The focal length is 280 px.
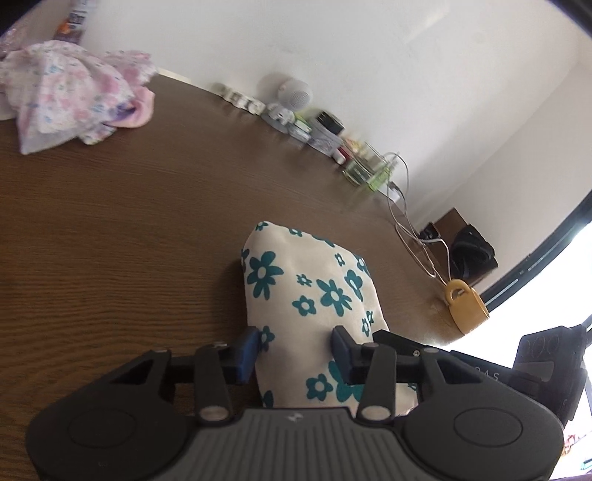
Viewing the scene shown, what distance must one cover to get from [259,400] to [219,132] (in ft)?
1.264

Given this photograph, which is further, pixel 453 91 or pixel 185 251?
pixel 453 91

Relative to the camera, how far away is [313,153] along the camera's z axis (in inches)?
25.79

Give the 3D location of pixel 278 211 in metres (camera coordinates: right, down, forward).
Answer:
(-0.022, -0.069, 0.339)

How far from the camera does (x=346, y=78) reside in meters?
0.616

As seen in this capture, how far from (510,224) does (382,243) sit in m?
1.278

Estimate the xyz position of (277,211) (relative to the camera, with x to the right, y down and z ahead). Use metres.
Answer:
(-0.024, -0.069, 0.337)

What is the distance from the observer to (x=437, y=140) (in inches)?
38.69

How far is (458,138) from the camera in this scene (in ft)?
3.351

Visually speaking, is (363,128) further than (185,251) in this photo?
Yes

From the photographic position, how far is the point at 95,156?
18.9 cm

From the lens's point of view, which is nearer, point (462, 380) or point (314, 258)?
point (462, 380)

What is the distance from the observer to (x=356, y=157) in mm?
692

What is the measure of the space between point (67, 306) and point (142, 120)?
0.812 ft

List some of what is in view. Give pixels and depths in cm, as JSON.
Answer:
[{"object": "yellow mug", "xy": [466, 303], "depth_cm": 57.0}, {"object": "brown wooden table", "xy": [110, 221], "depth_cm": 16.8}]

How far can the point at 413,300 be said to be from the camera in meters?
0.457

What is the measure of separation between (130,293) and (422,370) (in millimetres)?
163

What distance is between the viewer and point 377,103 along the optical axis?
724 mm
